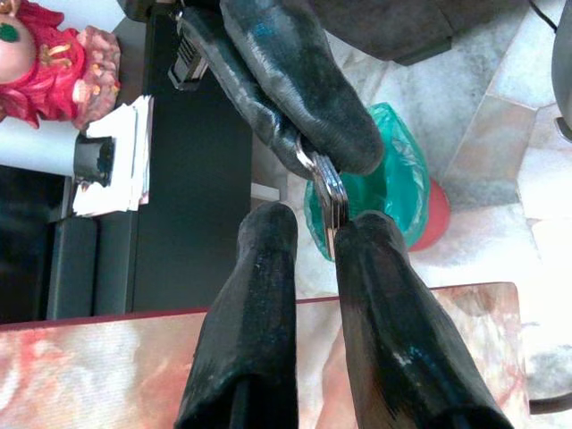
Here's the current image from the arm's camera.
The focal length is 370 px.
measured distance the surface at (288, 17) to the surface at (470, 63) ... 0.93 metres.
direct distance the surface at (535, 273)–the surface at (490, 185) ... 0.21 metres.
camera depth of the surface at (490, 185) ... 0.82 metres.
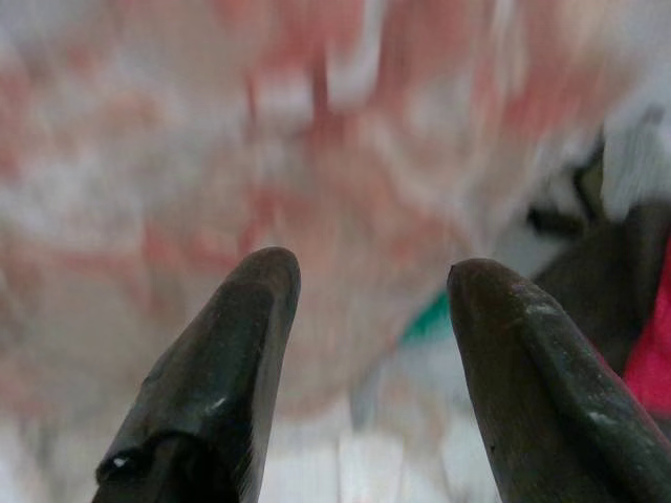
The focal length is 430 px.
measured distance the surface at (388, 222) to the surface at (201, 64) ... 0.16 metres.
direct distance the surface at (336, 53)–the surface at (477, 198) ... 0.15 metres.
camera depth of the surface at (477, 198) ... 0.29 metres.
